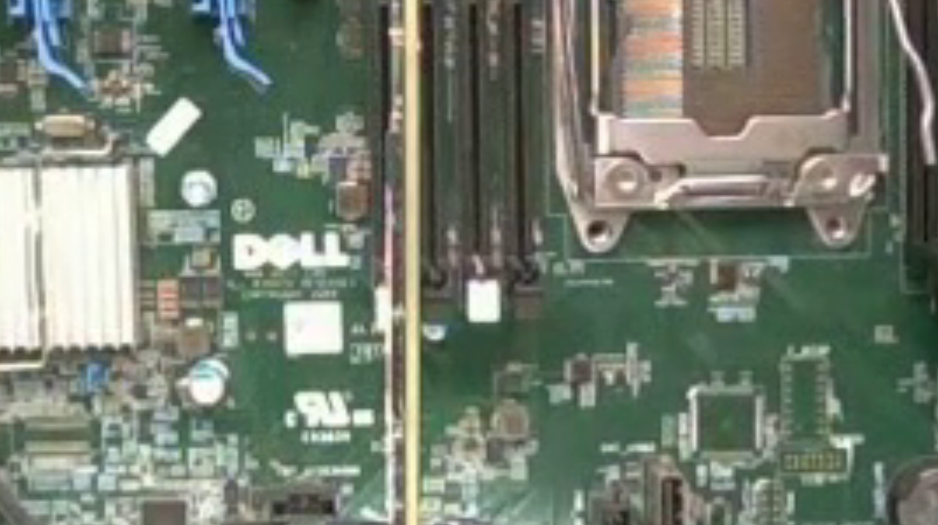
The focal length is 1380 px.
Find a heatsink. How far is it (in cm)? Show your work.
Position in the image: (33, 236)
Edge pixels: (34, 164), (40, 353)
Span in pixels = √((40 - 34)² + (353 - 164)²) = 189 px
Physical span ≈ 4.3 cm
Depth = focal length · physical span / span in pixels = 1380 · 4.3 / 189 = 31.4 cm
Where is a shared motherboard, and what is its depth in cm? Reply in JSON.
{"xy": [530, 5], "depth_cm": 32.0}
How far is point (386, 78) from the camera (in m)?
0.323
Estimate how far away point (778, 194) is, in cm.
31.8
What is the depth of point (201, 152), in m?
0.323
